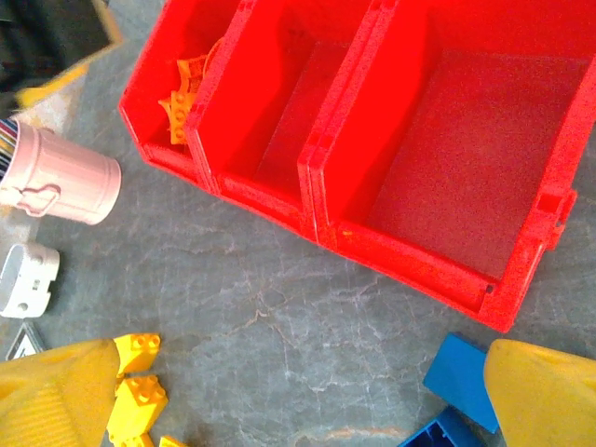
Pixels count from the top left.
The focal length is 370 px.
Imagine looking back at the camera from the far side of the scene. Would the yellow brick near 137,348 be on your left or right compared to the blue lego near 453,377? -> right
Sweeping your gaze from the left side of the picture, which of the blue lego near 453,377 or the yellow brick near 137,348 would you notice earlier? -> the yellow brick
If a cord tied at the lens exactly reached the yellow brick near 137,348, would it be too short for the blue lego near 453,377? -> no
